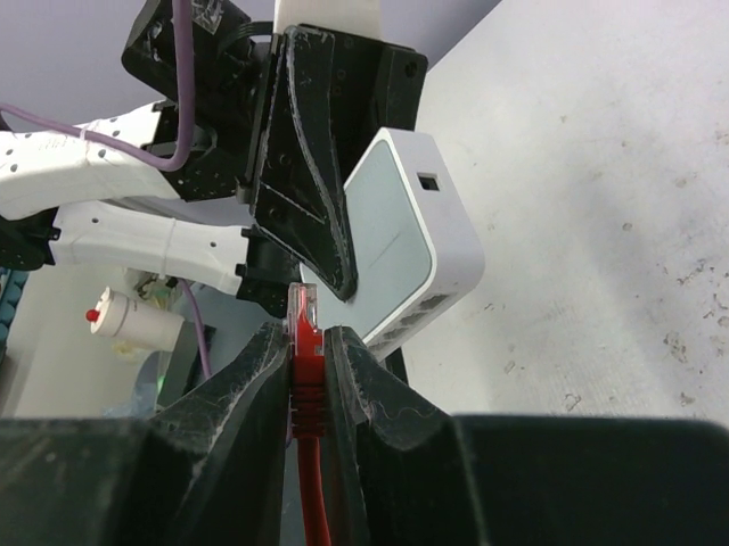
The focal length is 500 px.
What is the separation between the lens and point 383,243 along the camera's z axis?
0.649ft

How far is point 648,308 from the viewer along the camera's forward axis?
0.373 metres

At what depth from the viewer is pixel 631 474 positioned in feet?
0.108

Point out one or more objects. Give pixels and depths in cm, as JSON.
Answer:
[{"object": "sockets", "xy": [402, 324], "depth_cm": 20.2}]

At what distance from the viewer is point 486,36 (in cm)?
61.4

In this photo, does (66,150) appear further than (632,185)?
No

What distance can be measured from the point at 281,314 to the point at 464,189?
0.247 metres

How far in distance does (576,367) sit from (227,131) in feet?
1.030

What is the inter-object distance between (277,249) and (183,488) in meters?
0.512

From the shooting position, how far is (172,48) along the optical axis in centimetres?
27.7

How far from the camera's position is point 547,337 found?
0.420m

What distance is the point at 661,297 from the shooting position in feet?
1.212

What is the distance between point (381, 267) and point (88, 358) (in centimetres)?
255.8

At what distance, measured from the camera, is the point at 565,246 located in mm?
438

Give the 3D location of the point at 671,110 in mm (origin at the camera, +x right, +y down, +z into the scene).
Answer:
(242, -129, 414)

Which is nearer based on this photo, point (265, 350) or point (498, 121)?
point (265, 350)

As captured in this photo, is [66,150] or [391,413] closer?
[391,413]

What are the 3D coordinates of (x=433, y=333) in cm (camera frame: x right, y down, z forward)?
(6.8, 6.1, 50.7)
